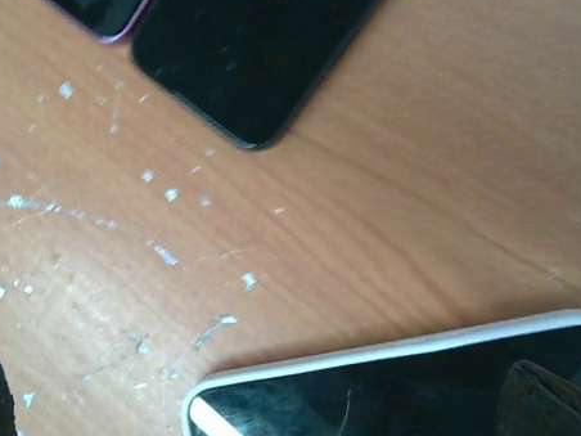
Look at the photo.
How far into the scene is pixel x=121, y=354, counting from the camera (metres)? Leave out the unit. 0.201
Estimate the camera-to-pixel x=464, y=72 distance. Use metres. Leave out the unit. 0.176
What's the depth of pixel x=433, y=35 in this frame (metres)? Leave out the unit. 0.178
